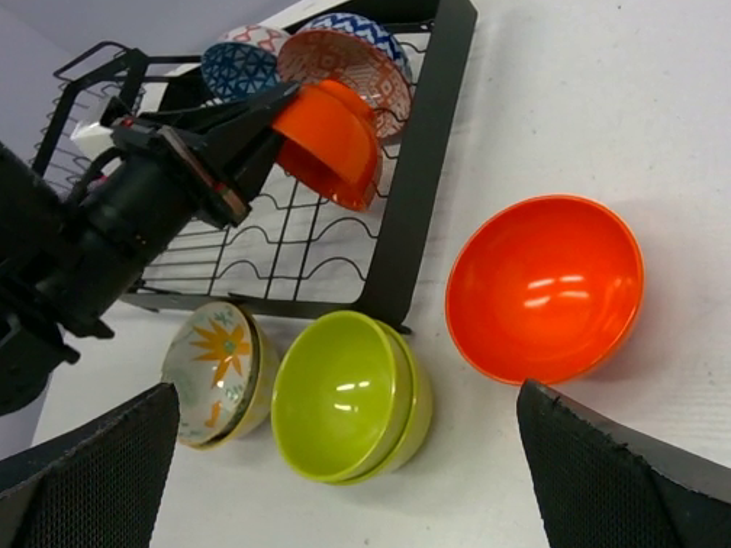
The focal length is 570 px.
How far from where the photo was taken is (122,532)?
0.107m

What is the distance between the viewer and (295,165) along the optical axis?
0.427 m

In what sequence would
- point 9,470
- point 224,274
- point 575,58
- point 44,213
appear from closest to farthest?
point 9,470 < point 44,213 < point 575,58 < point 224,274

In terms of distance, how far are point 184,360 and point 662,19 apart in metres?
0.455

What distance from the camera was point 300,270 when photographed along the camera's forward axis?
1.649 feet

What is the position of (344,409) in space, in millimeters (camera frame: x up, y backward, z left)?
(-97, -404, 15)

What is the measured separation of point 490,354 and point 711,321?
11.9 centimetres

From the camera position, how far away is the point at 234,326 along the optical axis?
496 mm

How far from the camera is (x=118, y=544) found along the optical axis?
0.105 meters

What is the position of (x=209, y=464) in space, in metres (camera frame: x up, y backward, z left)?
(-0.177, -0.515, 0.145)

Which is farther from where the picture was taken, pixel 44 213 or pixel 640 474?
pixel 44 213

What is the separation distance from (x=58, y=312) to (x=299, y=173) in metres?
0.192

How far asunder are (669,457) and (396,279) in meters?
0.306

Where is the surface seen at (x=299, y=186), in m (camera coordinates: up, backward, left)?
(0.083, -0.551, 0.063)

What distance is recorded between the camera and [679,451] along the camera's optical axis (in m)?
0.095

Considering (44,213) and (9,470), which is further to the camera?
(44,213)

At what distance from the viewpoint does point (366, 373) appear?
399 mm

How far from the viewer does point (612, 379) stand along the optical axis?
32.9 cm

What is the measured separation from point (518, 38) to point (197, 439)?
0.411 m

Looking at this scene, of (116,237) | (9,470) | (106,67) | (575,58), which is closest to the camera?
(9,470)

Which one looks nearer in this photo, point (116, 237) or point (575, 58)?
point (116, 237)

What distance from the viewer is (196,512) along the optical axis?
0.501 metres

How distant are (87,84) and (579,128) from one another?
2.052ft
